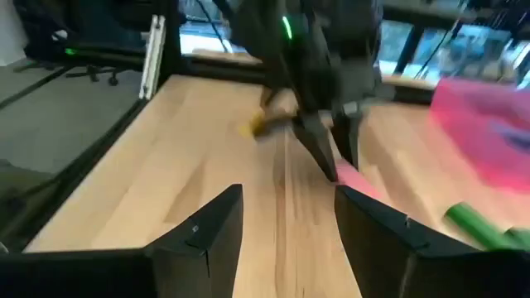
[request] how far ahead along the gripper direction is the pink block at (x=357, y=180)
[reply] About 0.195 m
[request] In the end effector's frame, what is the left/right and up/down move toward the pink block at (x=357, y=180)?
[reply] 0.093 m to the right, 0.093 m down
